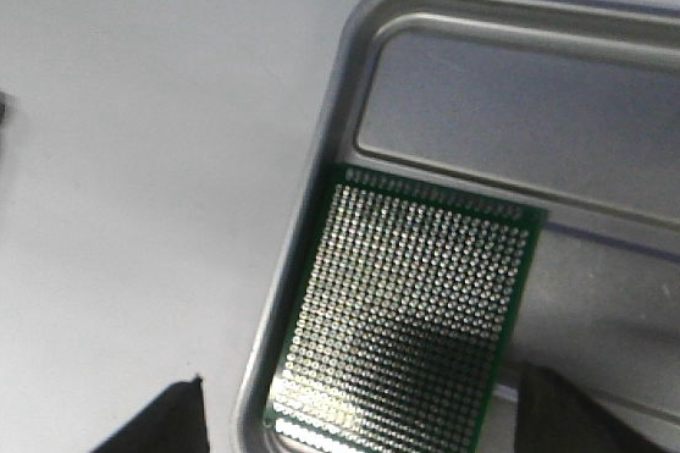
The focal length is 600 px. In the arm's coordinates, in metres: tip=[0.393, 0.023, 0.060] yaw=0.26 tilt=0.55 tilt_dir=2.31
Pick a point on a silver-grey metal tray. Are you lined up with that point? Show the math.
Silver-grey metal tray: pixel (592, 112)
Spot straight below the gripper: (412, 392)
Offset right in the picture ≈ 0.050 m
Offset up in the picture ≈ 0.072 m
Picture right, in the arm's axes = (cos(yaw), sin(yaw)) = (cos(0.26), sin(0.26)) = (0.966, 0.257)
Picture up, in the arm's axes = (-sin(yaw), cos(yaw)) = (-0.257, 0.966)
Move = offset right × picture right + offset up × picture up = 0.050 × (0.966, 0.257) + 0.072 × (-0.257, 0.966) = (0.030, 0.082) m
Target = tip + move = (0.393, 0.023) + (0.030, 0.082) = (0.423, 0.105) m
Length of the move = √(0.030² + 0.082²) = 0.087 m
Lined up (within 0.02 m)? 0.087 ≥ 0.02, so no
